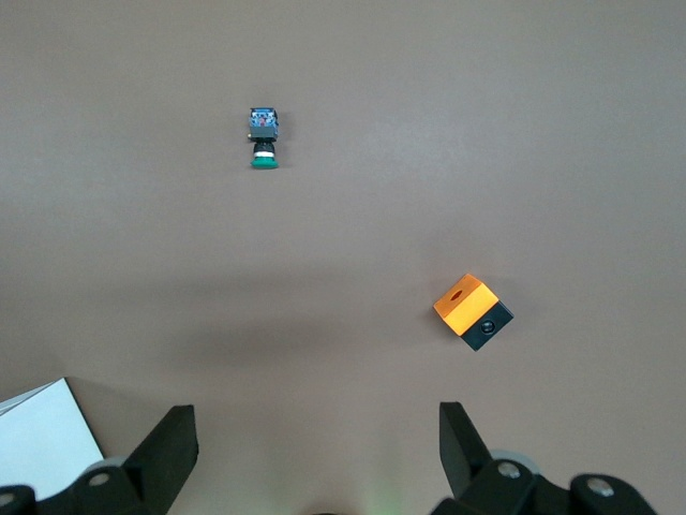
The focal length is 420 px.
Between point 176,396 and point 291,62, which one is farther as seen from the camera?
point 176,396

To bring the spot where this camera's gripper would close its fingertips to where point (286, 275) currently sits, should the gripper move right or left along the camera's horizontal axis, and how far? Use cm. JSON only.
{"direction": "left", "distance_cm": 7.8}

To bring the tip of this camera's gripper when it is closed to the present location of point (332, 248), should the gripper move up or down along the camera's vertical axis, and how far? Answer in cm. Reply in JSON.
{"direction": "up", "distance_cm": 7.6}

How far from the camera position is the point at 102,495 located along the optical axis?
98 mm

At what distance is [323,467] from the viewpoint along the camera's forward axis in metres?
0.67

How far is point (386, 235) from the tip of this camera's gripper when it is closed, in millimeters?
464

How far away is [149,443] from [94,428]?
675mm

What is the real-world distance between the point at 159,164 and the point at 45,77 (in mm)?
197

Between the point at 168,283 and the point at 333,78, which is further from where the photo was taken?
the point at 168,283

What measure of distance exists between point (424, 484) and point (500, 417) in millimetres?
165

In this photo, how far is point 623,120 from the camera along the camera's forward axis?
0.58 metres

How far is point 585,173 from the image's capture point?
1.947 feet

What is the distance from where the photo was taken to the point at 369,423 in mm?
658

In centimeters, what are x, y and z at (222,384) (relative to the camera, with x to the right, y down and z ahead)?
(-19.4, 19.7, 65.1)

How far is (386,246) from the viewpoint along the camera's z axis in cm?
61.5

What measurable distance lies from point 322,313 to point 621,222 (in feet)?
1.51

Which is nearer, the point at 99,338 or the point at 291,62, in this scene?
the point at 291,62

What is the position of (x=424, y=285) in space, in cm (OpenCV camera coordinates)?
(11.9, 4.0, 62.3)

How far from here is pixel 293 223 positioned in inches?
24.11

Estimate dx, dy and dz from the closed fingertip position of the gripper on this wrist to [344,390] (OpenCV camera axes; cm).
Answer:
(0.9, 14.5, 48.6)

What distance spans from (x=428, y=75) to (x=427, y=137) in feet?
0.28

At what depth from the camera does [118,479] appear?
0.10 meters

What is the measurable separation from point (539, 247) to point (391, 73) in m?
0.33

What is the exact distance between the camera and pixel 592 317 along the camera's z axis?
62.4cm

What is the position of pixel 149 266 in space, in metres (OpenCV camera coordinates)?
(-0.297, 0.011, 0.625)
